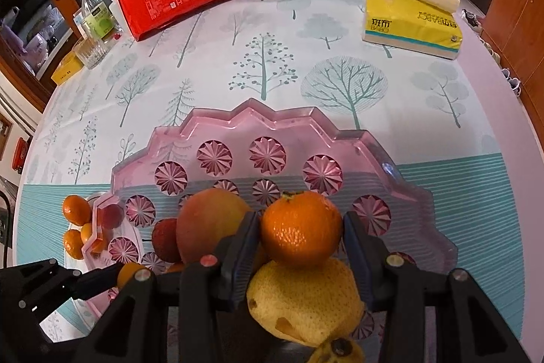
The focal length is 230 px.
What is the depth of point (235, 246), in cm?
8.8
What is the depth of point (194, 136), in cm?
16.2
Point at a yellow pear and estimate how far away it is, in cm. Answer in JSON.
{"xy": [306, 300], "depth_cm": 10.2}
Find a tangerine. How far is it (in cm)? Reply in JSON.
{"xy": [302, 227], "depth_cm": 10.3}
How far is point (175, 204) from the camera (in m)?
0.172
